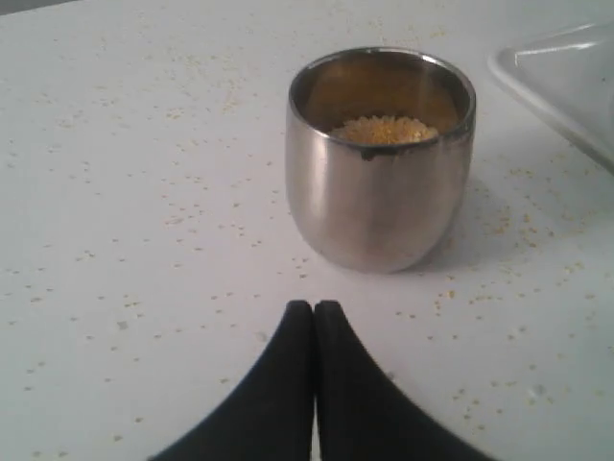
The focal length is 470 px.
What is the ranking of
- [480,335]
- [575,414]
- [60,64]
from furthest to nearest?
[60,64] > [480,335] > [575,414]

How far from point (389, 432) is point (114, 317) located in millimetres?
162

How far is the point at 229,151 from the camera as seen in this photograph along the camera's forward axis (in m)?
0.273

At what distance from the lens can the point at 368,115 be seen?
0.213 meters

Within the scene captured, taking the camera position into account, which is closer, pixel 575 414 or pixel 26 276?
pixel 575 414

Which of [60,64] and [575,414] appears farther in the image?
[60,64]

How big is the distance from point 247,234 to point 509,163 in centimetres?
14.6

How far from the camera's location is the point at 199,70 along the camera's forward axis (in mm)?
339

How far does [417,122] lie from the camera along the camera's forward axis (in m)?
0.202

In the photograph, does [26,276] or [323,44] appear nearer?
[26,276]

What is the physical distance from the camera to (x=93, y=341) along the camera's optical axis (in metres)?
0.191

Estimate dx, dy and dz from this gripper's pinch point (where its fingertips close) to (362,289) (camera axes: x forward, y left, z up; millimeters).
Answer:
(83, -23, -3)

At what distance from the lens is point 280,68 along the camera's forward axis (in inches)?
13.24

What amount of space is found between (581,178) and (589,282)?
6.9 centimetres

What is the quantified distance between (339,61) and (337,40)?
185 mm

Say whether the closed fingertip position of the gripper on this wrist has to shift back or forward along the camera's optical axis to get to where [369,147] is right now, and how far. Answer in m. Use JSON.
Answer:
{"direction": "forward", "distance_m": 0.035}

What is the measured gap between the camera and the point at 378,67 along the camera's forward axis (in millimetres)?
196

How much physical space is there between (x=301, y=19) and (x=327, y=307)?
333mm

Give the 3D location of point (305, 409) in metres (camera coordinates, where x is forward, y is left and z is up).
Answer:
(0.072, 0.000, -0.030)

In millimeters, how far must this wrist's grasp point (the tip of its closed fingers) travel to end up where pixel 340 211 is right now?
64

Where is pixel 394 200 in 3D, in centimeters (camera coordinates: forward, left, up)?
(16.5, -3.1, 0.3)

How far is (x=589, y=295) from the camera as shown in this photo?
0.197 meters

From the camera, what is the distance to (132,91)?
323mm

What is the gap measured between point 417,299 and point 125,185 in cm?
16.3

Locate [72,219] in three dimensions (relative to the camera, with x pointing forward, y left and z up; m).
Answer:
(0.239, 0.117, -0.005)

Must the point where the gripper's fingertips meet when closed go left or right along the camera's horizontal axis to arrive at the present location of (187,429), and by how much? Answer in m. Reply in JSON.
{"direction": "left", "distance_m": 0.042}

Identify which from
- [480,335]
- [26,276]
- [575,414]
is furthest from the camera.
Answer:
[26,276]
